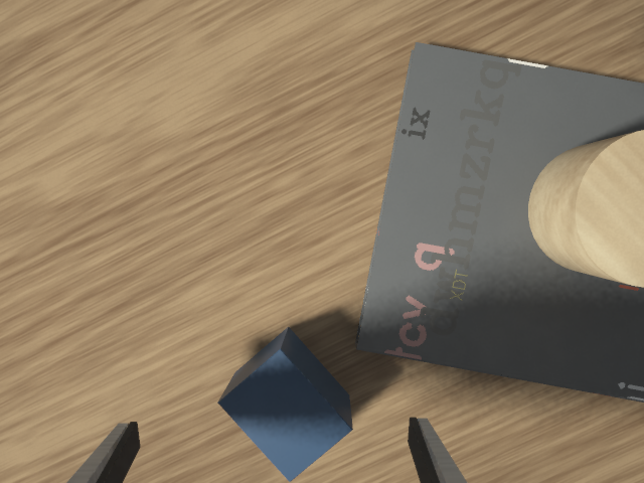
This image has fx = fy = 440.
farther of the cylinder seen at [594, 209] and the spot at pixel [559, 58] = the spot at pixel [559, 58]
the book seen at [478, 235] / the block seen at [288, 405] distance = 9.4 centimetres
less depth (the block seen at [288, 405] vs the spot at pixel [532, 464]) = the block seen at [288, 405]
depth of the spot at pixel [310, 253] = 18.1 centimetres
